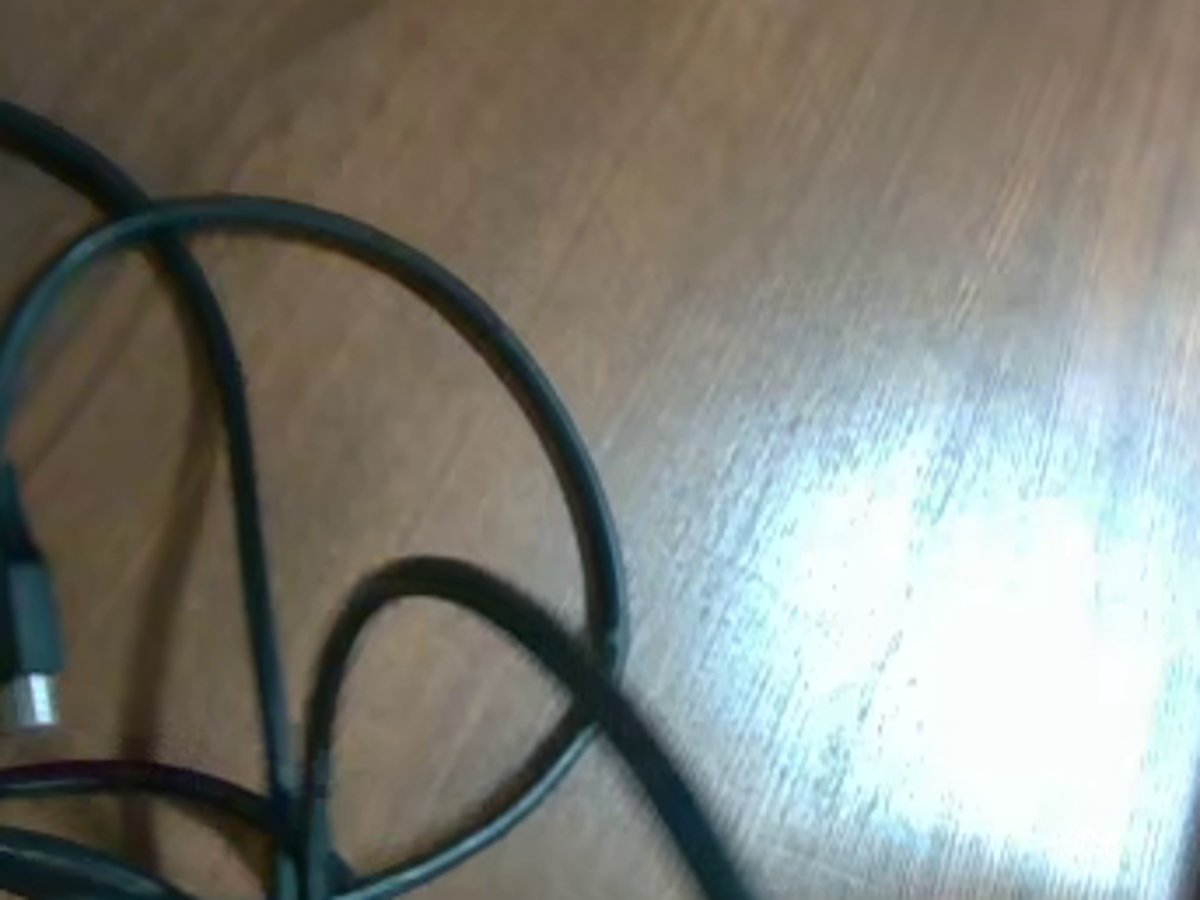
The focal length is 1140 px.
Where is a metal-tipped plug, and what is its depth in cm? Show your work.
Position in the image: (8, 604)
Edges: (10, 467), (10, 730)
Span in pixels = 730 − 467 = 263 px
Physical span ≈ 5.2 cm
Depth = focal length × physical span ÷ span in pixels = 1140 × 5.2 ÷ 263 = 22.5 cm
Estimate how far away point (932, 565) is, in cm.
30.8
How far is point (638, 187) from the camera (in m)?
0.304
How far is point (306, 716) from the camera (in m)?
0.238
